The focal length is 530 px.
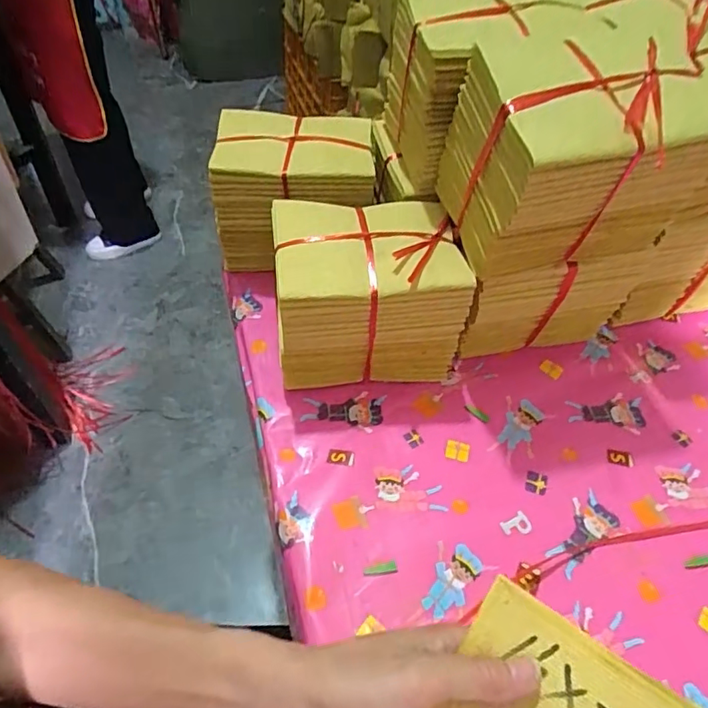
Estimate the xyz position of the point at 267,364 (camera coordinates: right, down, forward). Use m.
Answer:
(-0.087, 0.010, 0.530)

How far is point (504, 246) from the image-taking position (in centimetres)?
40.5

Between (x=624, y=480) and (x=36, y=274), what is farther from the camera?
(x=36, y=274)

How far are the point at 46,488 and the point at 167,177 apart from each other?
131.2 centimetres

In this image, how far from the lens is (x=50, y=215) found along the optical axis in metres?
1.794

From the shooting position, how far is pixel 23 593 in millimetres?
286

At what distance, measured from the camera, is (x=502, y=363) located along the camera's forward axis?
548 millimetres

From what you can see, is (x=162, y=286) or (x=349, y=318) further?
(x=162, y=286)

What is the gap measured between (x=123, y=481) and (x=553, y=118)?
1.189m

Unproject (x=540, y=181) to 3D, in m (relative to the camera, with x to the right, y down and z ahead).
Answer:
(0.122, -0.113, 0.348)

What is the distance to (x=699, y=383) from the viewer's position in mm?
549

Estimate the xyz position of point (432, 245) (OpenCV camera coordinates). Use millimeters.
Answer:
(67, -93, 457)

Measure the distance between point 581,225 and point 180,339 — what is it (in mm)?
1288

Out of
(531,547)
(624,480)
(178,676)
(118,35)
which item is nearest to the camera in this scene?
(178,676)

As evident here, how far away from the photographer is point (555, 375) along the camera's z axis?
21.12 inches

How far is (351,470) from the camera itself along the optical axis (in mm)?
462

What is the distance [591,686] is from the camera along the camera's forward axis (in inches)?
9.47

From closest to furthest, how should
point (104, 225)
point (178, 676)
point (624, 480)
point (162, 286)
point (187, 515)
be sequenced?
point (178, 676), point (624, 480), point (187, 515), point (162, 286), point (104, 225)

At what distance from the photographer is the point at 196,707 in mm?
253

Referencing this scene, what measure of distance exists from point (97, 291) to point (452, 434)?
1444mm

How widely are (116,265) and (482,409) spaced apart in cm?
148.1

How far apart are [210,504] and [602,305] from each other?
965 millimetres

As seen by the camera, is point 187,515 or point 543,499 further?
point 187,515
